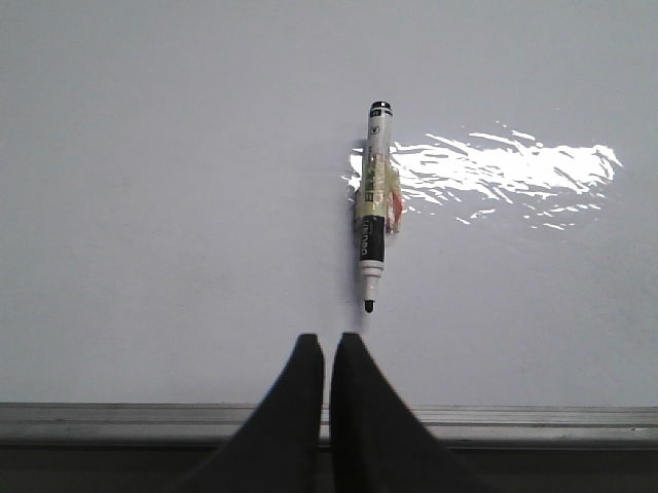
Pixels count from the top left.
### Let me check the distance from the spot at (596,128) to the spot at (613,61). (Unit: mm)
65 mm

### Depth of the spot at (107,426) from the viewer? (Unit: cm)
27.2 cm

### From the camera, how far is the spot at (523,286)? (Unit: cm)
32.1 cm

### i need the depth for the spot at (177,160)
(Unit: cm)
34.0 cm

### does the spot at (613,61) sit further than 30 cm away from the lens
Yes

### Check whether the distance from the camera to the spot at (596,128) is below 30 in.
Yes

